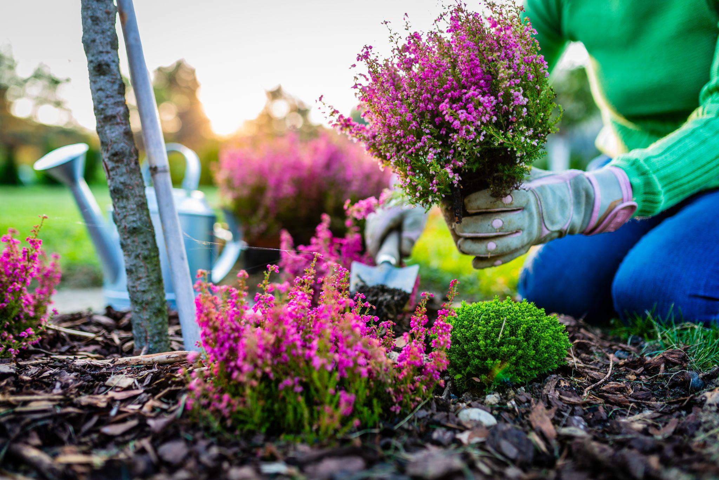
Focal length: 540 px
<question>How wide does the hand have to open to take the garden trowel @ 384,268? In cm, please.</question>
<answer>9.7cm wide.</answer>
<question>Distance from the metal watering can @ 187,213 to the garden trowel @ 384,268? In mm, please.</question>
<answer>Approximately 365mm.</answer>
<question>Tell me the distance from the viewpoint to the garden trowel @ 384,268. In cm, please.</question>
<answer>The camera is 75.8cm from the garden trowel @ 384,268.</answer>
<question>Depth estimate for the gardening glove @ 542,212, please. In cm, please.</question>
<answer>The gardening glove @ 542,212 sits about 60.1cm away.</answer>
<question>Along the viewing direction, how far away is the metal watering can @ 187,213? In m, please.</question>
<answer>Looks like 0.903m.</answer>
